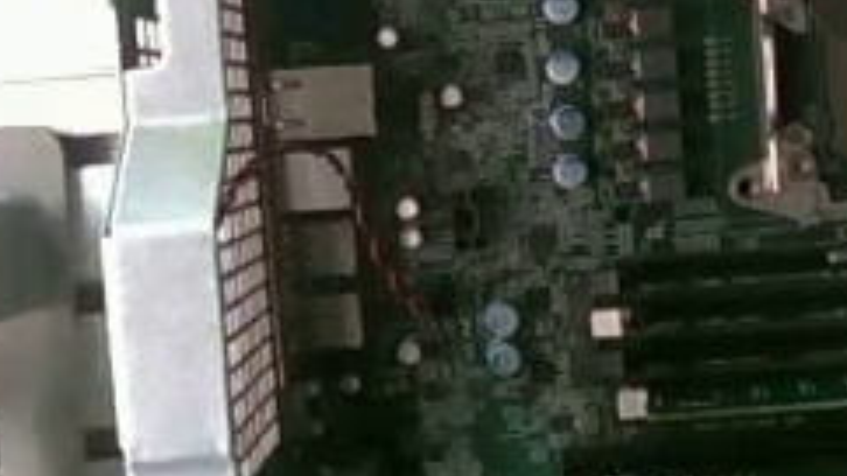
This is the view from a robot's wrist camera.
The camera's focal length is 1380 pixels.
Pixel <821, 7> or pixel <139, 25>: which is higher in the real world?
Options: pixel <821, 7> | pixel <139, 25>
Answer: pixel <139, 25>
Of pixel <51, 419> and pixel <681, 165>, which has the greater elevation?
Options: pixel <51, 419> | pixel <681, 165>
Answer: pixel <681, 165>
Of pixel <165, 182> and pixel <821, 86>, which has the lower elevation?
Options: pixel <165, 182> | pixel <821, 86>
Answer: pixel <821, 86>
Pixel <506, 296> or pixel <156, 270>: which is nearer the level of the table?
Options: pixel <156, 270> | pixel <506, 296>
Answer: pixel <506, 296>
